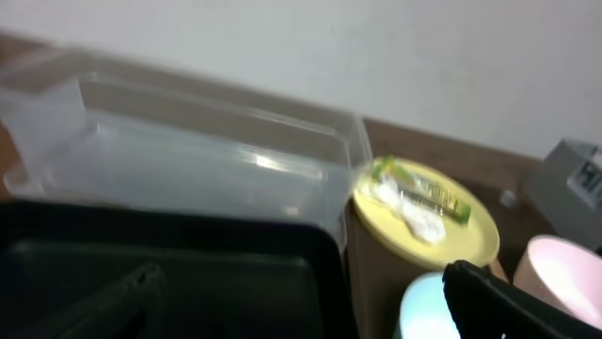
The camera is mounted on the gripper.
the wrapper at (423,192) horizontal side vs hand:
Right
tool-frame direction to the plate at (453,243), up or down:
Down
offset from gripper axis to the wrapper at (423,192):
Right 163 mm and down 136 mm
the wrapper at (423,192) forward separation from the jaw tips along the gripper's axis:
286 mm
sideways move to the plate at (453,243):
Right 176 mm
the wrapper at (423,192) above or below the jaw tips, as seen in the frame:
Above
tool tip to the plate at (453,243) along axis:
211 mm
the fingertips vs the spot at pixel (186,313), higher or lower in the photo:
Higher
